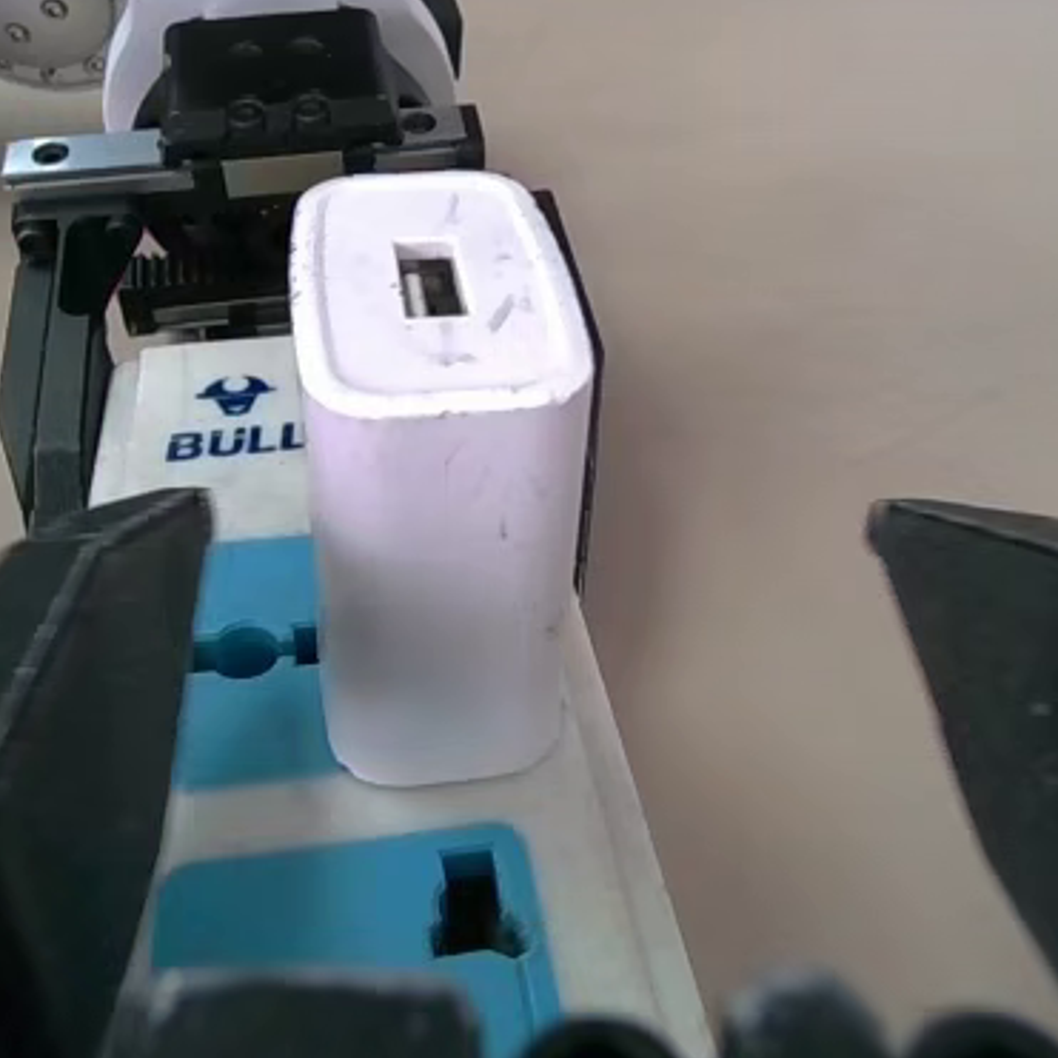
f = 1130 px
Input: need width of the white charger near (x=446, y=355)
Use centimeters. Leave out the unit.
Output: 2.4
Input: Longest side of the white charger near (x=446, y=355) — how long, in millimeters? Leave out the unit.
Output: 63
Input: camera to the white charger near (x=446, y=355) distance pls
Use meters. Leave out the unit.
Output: 0.099
